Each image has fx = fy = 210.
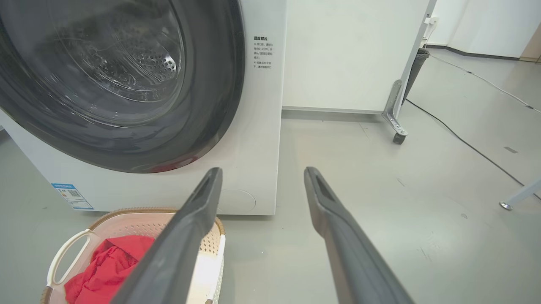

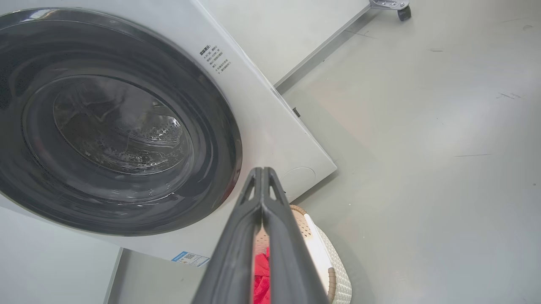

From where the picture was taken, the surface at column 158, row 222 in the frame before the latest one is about 19.2 in away.
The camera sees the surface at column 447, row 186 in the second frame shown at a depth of 16.8 in.
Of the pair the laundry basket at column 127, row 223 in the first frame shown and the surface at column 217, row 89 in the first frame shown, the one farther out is the laundry basket at column 127, row 223 in the first frame shown.
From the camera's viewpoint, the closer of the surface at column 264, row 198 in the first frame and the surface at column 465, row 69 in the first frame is the surface at column 264, row 198 in the first frame.
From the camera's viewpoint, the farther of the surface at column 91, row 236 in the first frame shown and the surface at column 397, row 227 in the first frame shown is the surface at column 397, row 227 in the first frame shown.
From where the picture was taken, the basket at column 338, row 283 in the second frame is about 14.2 in away.
